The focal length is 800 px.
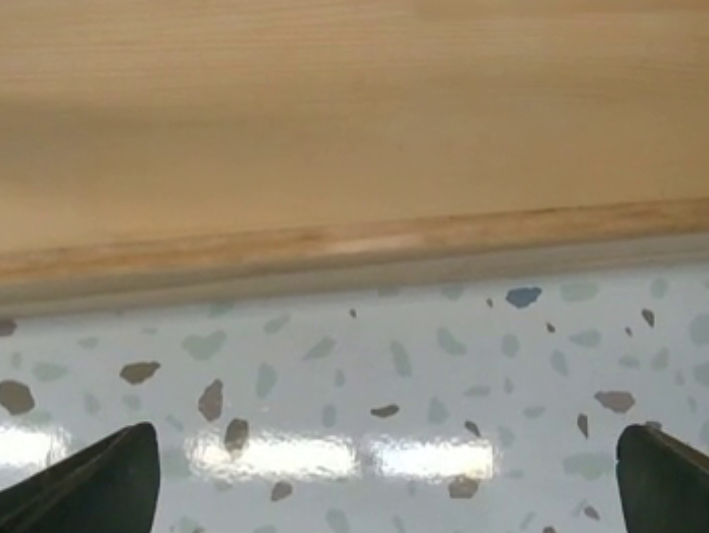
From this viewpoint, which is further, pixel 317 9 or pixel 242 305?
pixel 317 9

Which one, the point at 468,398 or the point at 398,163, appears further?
the point at 398,163

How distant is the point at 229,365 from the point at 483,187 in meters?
0.167

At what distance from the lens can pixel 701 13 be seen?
48.5 centimetres

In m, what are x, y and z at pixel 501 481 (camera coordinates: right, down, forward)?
(0.074, 0.107, 0.388)

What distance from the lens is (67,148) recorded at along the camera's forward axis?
443 mm

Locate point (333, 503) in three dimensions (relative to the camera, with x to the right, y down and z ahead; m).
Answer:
(-0.010, 0.116, 0.383)

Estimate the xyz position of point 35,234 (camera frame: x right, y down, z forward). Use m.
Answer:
(-0.165, -0.016, 0.425)

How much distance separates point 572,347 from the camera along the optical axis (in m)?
0.414

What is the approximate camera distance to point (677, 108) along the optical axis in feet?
1.512

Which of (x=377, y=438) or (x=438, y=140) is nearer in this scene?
(x=377, y=438)

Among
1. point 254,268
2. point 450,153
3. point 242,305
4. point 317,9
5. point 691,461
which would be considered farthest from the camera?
point 317,9

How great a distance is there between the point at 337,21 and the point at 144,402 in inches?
9.49

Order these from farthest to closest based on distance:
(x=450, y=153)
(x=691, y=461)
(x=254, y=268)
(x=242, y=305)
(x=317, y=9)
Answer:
(x=317, y=9) > (x=450, y=153) > (x=242, y=305) > (x=254, y=268) > (x=691, y=461)

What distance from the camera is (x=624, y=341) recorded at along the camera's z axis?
41.6 cm

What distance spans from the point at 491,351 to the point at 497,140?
0.120 metres

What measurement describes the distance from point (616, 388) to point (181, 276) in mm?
228

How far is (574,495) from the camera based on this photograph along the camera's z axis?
0.386 metres

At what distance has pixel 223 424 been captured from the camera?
396 millimetres

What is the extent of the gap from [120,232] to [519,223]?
0.206 m

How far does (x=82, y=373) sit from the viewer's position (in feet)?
1.325

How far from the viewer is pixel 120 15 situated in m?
0.473

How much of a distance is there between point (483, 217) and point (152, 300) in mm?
170
